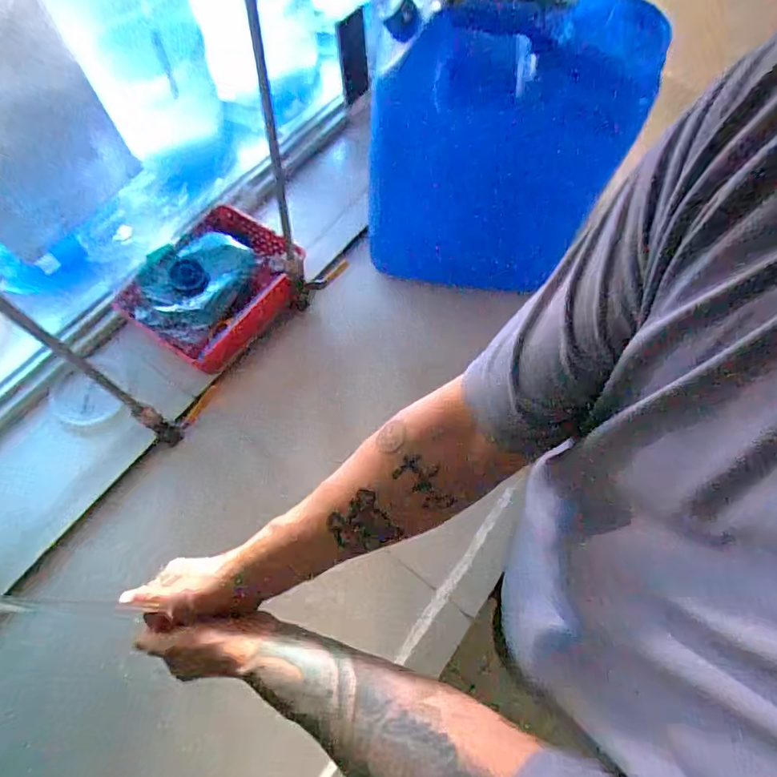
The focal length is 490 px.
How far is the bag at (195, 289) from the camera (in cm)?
80.9
